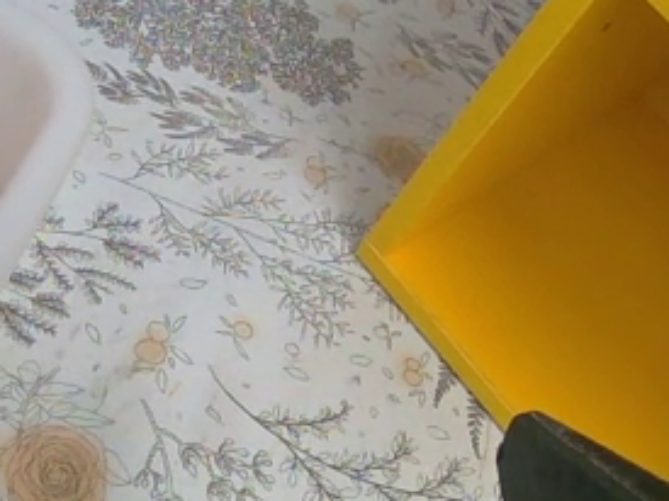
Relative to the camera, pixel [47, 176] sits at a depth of 28 cm.
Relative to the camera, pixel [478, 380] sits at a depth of 42 cm.
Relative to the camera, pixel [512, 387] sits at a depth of 42 cm.
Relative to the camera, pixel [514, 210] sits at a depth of 48 cm.
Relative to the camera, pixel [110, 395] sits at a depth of 36 cm.
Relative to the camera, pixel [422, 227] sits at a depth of 43 cm.
